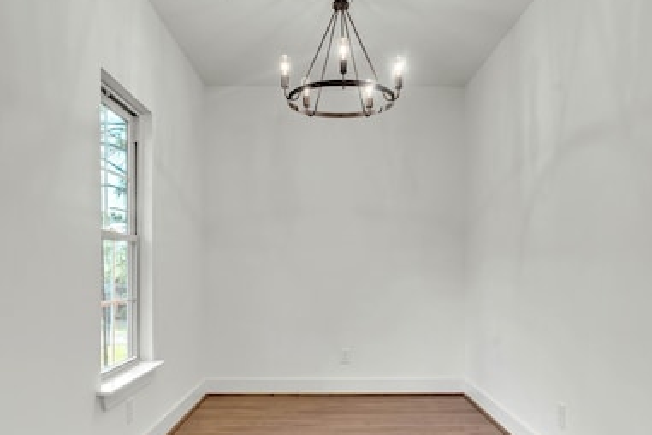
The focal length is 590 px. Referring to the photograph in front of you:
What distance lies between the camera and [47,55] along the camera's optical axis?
2289mm

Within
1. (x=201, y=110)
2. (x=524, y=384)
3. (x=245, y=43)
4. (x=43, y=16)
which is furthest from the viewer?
(x=201, y=110)

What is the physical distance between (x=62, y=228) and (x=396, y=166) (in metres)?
3.35

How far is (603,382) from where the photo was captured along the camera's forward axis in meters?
2.57

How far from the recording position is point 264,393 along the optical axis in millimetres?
5036

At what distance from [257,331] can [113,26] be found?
2915 millimetres

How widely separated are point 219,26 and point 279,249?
1.99 m

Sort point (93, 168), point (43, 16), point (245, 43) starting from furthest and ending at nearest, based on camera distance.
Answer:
point (245, 43) > point (93, 168) > point (43, 16)

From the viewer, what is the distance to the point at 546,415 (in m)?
3.23

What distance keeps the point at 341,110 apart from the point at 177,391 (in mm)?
2751

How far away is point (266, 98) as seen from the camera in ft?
17.2

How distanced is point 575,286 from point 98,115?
246 centimetres

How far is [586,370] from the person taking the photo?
2.75 meters

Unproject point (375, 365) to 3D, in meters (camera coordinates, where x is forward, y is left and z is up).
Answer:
(5.11, -0.43, -1.30)

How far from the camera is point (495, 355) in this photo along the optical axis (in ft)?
13.9

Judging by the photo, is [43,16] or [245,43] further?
[245,43]

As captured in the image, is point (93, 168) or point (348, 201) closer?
point (93, 168)

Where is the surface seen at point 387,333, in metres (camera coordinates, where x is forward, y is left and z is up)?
(5.14, -0.54, -1.02)

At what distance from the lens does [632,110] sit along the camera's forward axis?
7.92 feet

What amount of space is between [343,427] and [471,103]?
9.35ft

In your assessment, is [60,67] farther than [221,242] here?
No

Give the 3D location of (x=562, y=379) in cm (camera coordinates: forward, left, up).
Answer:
(303, -123, -84)

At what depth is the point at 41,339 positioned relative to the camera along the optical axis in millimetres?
2160
